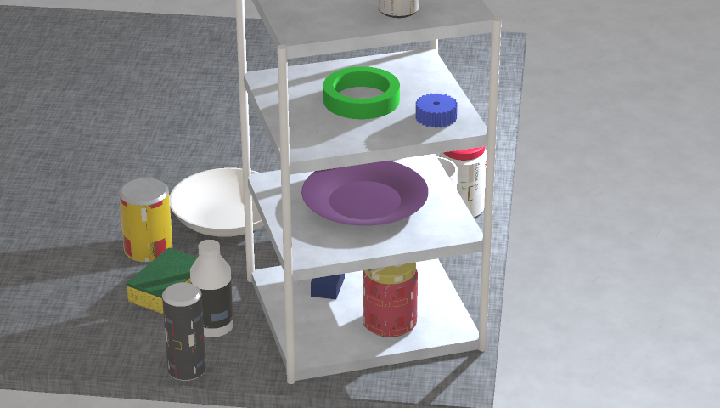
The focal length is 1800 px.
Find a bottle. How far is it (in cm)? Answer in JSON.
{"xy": [213, 288], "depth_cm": 252.6}
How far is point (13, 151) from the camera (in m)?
3.007
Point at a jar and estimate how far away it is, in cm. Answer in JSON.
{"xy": [390, 299], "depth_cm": 249.9}
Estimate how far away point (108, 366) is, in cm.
251.3
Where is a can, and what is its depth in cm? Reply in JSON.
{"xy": [145, 218], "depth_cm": 268.3}
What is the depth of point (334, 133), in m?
2.361
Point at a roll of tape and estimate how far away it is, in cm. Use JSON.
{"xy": [361, 104], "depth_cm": 237.9}
